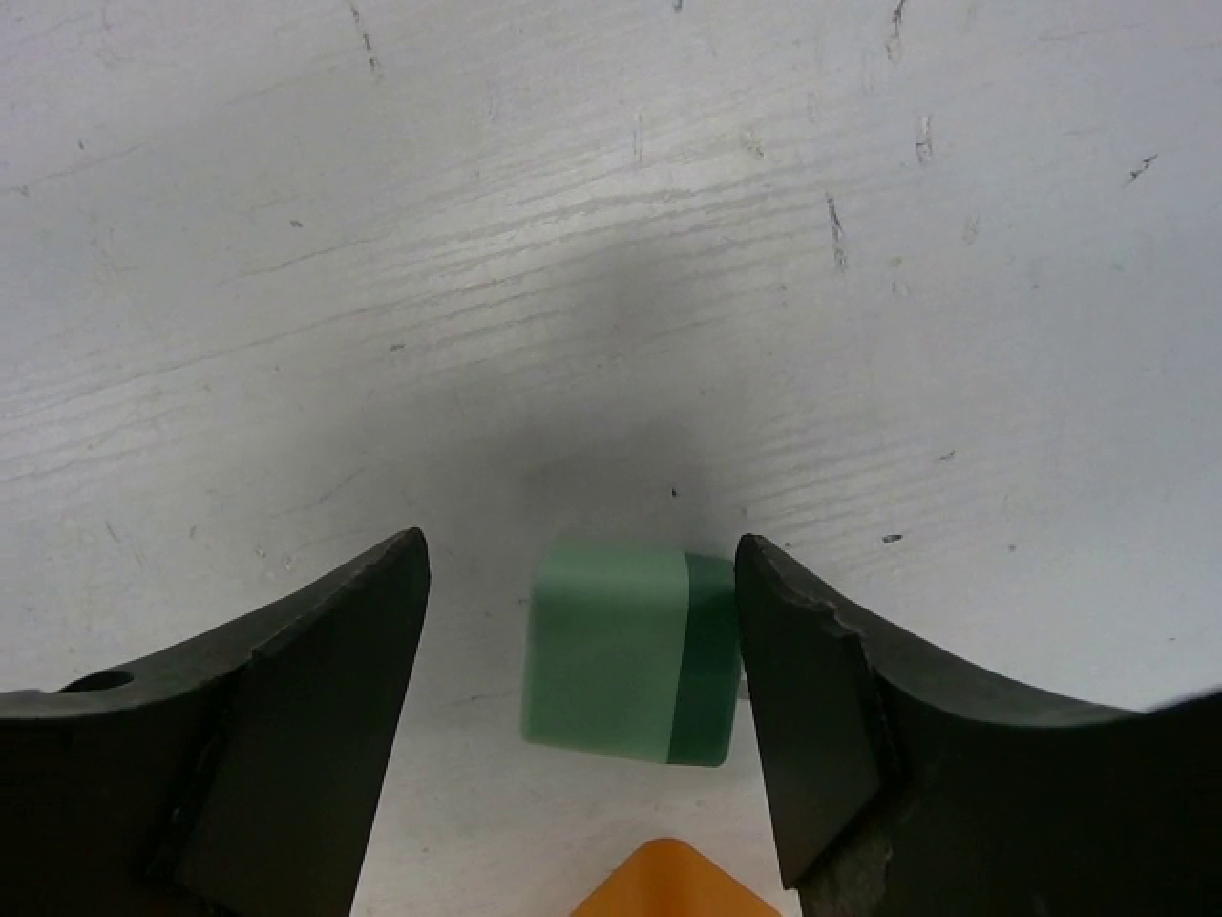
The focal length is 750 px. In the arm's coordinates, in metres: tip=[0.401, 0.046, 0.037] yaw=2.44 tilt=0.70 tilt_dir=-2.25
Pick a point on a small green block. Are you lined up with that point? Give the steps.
Small green block: pixel (631, 652)
Where the gripper would land if lowered vertically: (585, 530)
Error right in the image ≈ 0.010 m
Error up in the image ≈ -0.020 m
Image right, in the arm's axes = (cos(yaw), sin(yaw)) = (cos(2.44), sin(2.44)) = (-0.764, 0.645)
Image up, in the arm's axes = (-sin(yaw), cos(yaw)) = (-0.645, -0.764)
Move = error right × image right + error up × image up = 0.010 × (-0.764, 0.645) + (-0.020) × (-0.645, -0.764) = (0.005, 0.022) m
New position = tip + move = (0.401, 0.046) + (0.005, 0.022) = (0.406, 0.068) m
Distance to move = √(0.005² + 0.022²) = 0.023 m
Lined up (within 0.02 m)? 0.023 ≥ 0.02, so no
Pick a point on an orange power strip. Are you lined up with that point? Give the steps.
Orange power strip: pixel (669, 883)
Where the gripper would land if lowered vertically: (585, 530)
Error right in the image ≈ 0.020 m
Error up in the image ≈ -0.086 m
Image right, in the arm's axes = (cos(yaw), sin(yaw)) = (cos(2.44), sin(2.44)) = (-0.764, 0.645)
Image up, in the arm's axes = (-sin(yaw), cos(yaw)) = (-0.645, -0.764)
Move = error right × image right + error up × image up = 0.020 × (-0.764, 0.645) + (-0.086) × (-0.645, -0.764) = (0.040, 0.079) m
New position = tip + move = (0.401, 0.046) + (0.040, 0.079) = (0.441, 0.125) m
Distance to move = √(0.040² + 0.079²) = 0.089 m
Lined up (within 0.02 m)? 0.089 ≥ 0.02, so no
